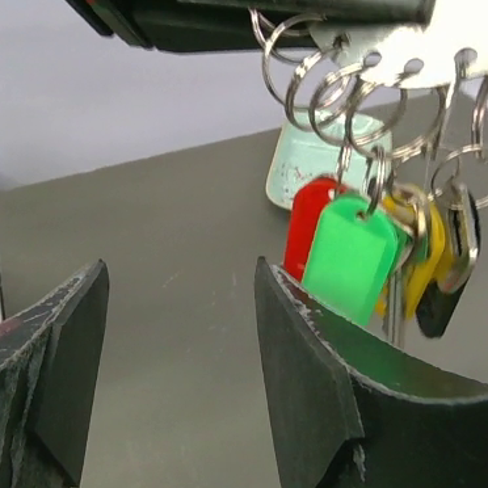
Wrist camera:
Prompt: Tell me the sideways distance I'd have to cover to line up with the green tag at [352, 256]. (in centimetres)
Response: 4.3 right

